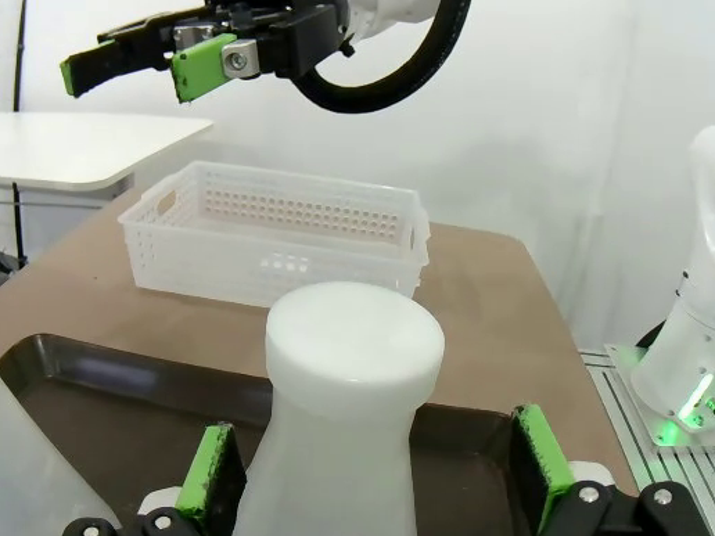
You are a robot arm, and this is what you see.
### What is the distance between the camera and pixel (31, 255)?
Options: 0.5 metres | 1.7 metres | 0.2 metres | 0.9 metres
1.7 metres

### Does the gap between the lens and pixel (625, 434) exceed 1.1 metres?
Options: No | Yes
No

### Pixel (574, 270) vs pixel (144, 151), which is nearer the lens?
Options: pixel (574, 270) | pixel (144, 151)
pixel (144, 151)

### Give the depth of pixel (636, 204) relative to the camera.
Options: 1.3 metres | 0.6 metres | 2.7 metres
1.3 metres

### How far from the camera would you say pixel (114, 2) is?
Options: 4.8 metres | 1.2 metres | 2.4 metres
1.2 metres

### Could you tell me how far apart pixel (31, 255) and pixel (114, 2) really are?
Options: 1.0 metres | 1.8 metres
1.0 metres

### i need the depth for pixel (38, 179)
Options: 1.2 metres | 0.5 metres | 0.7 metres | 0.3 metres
0.7 metres

